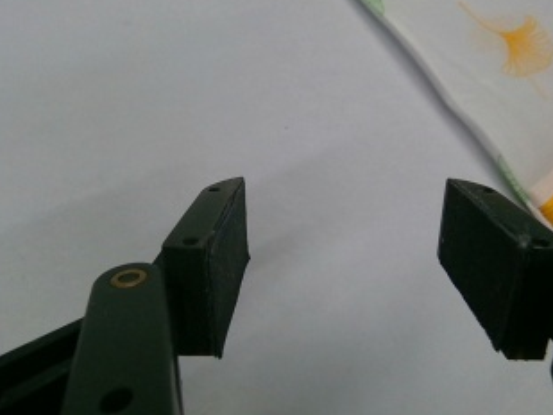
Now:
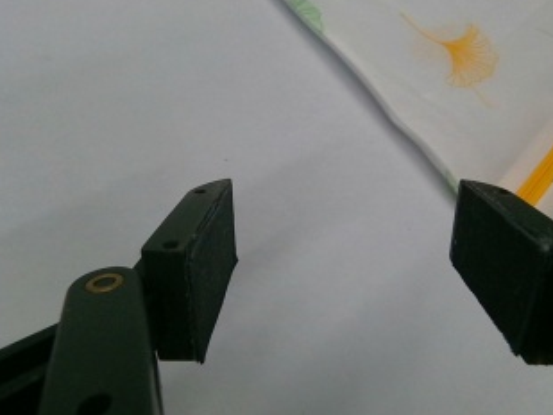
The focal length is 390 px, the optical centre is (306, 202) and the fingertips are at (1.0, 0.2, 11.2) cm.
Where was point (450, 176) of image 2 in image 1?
[502, 161]
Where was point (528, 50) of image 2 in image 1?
out of view
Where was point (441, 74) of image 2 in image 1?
[497, 62]
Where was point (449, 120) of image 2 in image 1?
[504, 107]
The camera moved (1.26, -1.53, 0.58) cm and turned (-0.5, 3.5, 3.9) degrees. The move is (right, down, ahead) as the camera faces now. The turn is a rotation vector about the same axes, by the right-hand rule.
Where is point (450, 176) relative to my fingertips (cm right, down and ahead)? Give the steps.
Same point in image 1: (502, 161)
Lens distortion: small
With the camera's turn undone = (502, 161) rotated by (0.5, -3.5, -3.9) degrees = (470, 147)
Parallax in y = 147 - 176 = -29 px
Pixels from centre = 147 - 202 = -55 px
Depth = (focal length · move down - pixels from centre · move ahead) / parallax = (390 · (-1.53) - (-55) · 0.58) / (-29) = (-596.7 - (-31.9)) / (-29) = -564.8 / (-29) = 19.5 cm
Right of the camera = (x - centre x) · depth / focal length = (450 - 306) · 19.5 / 390 = 7.2 cm
Down from the camera = (y - centre y) · depth / focal length = (176 - 202) · 19.5 / 390 = -1.3 cm
Offset = (right, down, depth) - fingertips = (7.2, -1.3, 19.5) - (1.0, 0.2, 11.2) = (6.2, -1.5, 8.3) cm
Would closing now pinch that exact spot? no
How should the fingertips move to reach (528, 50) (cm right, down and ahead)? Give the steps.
Same point in image 1: out of view, so can't triangulate
Estimated depth ≈ 24.1 cm
Right of the camera ≈ 13.9 cm
Down from the camera ≈ -9.5 cm
Offset = (right, down, depth) - fingertips = (13.9, -9.5, 24.1) - (1.0, 0.2, 11.2) = (12.9, -9.7, 12.9) cm
Would closing now pinch that exact spot? no
